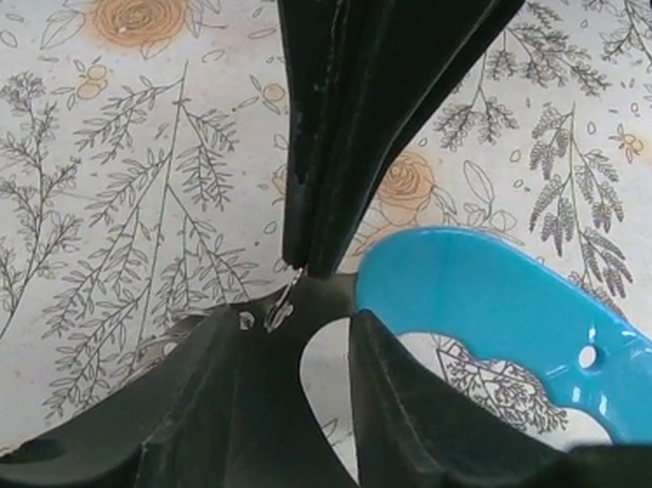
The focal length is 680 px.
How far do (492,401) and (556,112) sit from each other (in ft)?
0.421

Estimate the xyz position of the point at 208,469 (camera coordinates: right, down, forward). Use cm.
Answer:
(-1.7, 3.3, 9.8)

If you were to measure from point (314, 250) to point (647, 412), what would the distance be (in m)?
0.086

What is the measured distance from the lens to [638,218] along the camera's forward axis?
0.846 feet

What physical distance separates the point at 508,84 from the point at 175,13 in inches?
5.90

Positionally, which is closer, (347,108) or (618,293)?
(347,108)

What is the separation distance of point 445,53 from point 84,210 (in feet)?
0.599

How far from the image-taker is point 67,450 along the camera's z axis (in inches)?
2.87

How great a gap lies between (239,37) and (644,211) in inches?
7.10

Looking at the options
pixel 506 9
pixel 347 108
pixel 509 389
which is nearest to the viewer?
pixel 347 108

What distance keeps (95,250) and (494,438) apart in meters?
0.192

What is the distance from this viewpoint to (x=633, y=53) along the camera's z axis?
30.0cm

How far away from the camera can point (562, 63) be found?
29.5 cm

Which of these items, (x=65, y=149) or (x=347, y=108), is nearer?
(x=347, y=108)

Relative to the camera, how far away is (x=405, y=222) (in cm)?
25.3

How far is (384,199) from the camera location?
25.7 centimetres

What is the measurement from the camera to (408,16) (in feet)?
0.325

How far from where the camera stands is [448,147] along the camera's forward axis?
27.0 cm

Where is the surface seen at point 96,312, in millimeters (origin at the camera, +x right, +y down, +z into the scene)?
(-78, 23, 230)

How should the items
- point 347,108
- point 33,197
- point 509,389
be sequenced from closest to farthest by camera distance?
point 347,108
point 509,389
point 33,197

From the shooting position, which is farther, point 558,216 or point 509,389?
point 558,216

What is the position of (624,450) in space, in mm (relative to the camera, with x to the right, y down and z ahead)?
(15, 11, 35)

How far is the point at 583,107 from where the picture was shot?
28.4cm
